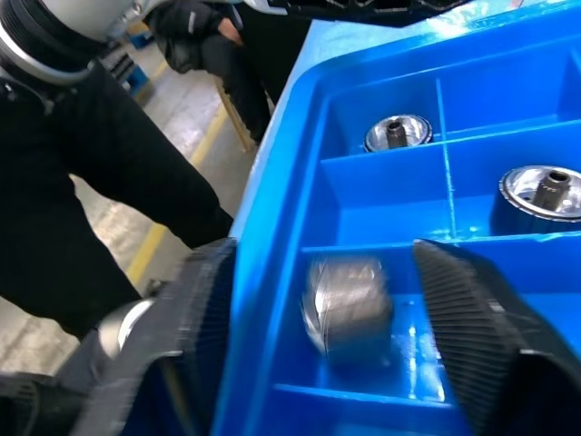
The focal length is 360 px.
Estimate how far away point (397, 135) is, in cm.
16.8
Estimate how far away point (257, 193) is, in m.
0.146
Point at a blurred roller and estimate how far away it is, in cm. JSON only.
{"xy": [349, 309], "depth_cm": 10.9}
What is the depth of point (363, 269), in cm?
11.6
